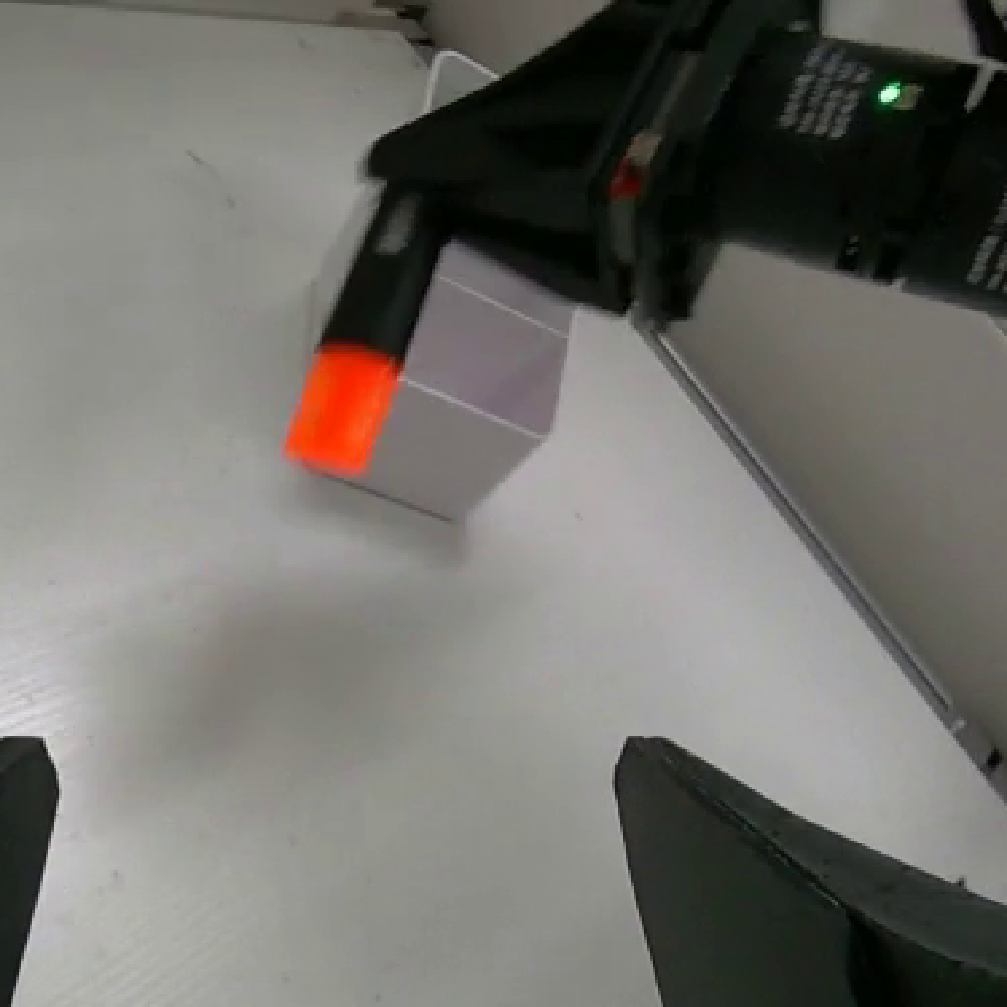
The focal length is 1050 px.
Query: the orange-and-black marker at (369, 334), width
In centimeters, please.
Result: Looks like 2.4 centimeters.
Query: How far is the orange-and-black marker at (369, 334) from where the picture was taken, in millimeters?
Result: Roughly 313 millimeters.
